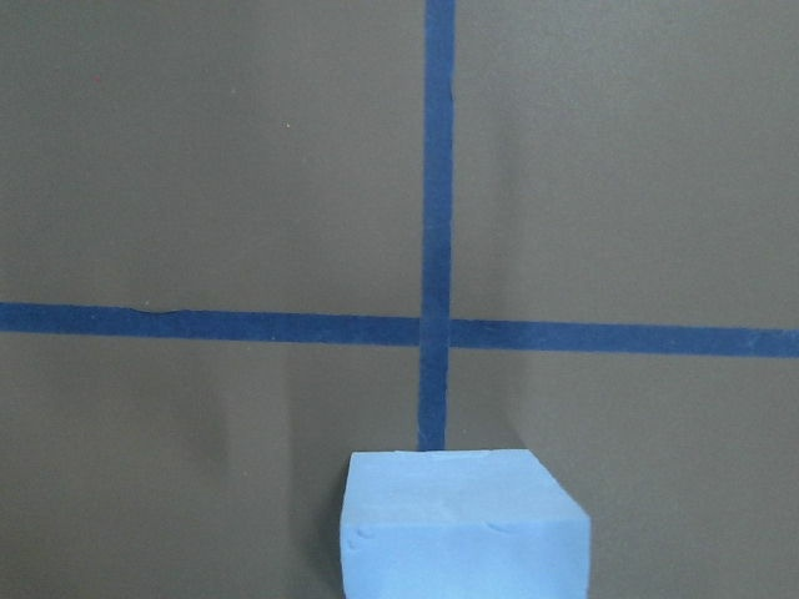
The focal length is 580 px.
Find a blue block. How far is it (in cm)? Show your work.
Location: (442, 524)
Edges: (341, 524), (589, 524)
Span in pixels = 589 - 341 = 248 px
Real span ≈ 6.0 cm
Depth = focal length * real span / span in pixels = 580 * 6.0 / 248 = 14.0 cm
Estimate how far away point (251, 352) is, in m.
0.196
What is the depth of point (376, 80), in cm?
19.4
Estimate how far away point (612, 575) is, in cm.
20.1
